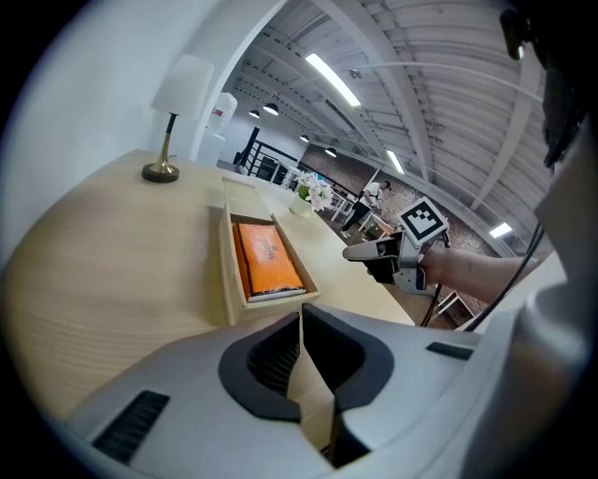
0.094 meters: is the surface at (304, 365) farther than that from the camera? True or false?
True

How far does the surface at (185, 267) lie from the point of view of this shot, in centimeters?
~20.3 centimeters

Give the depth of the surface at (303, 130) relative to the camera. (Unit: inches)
~211.4 inches

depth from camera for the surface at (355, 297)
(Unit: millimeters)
~372 millimeters

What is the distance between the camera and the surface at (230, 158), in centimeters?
~465.3 centimeters

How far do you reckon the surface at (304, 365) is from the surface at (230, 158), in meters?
~6.135 meters

